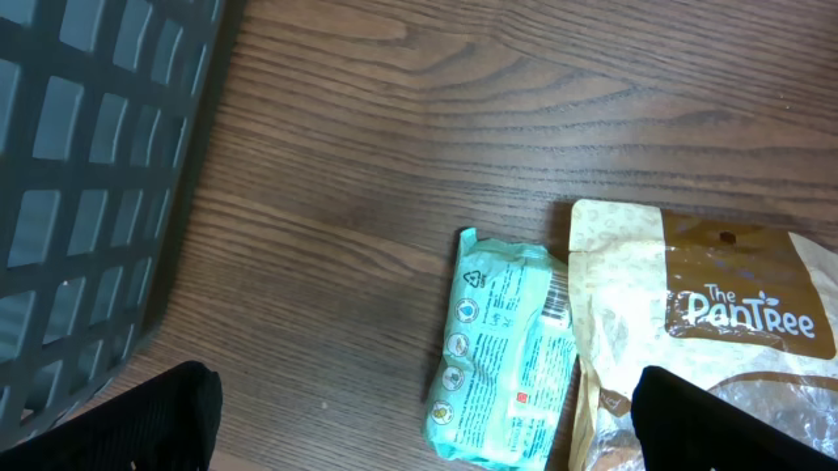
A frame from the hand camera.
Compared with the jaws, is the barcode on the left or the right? right
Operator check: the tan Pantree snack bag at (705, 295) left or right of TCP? right
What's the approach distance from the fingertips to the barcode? around 11.5 cm
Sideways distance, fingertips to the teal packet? right 4.4 cm
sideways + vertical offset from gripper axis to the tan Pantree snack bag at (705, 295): right 13.1 cm, down 3.7 cm
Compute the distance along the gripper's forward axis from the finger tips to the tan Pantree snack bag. around 9.1 cm
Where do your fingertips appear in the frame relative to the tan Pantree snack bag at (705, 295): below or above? below
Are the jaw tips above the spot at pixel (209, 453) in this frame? yes
